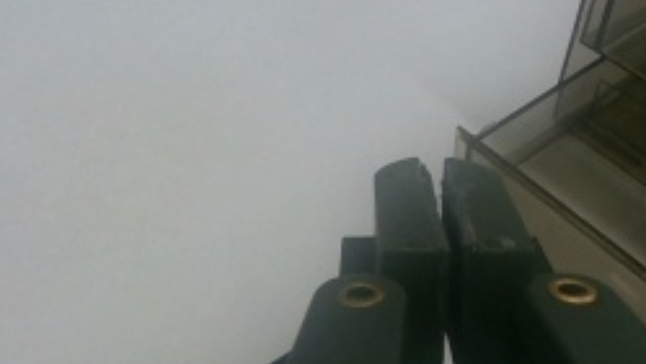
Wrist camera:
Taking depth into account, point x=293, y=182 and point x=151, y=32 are 12.1 cm apart.
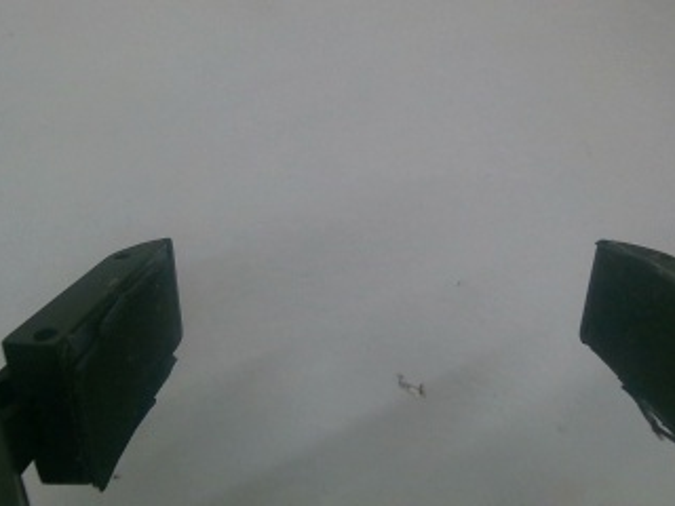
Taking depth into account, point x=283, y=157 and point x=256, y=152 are 1.1 cm apart.
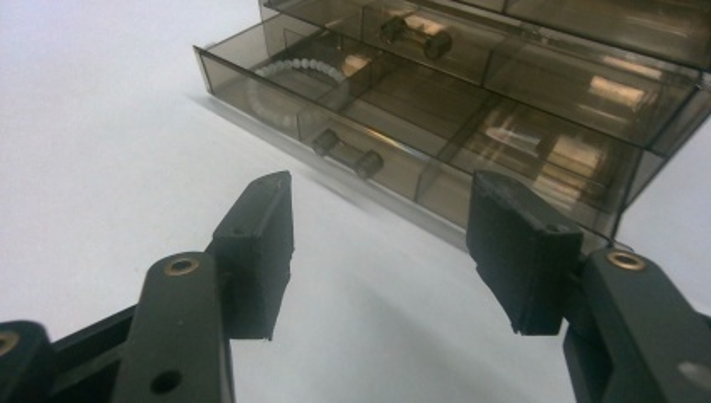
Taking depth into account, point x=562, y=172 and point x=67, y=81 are 31.0 cm apart.
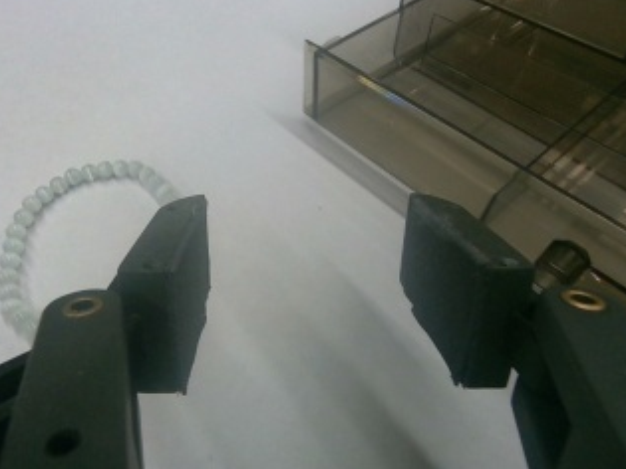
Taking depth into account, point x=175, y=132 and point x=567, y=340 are 14.8 cm apart.
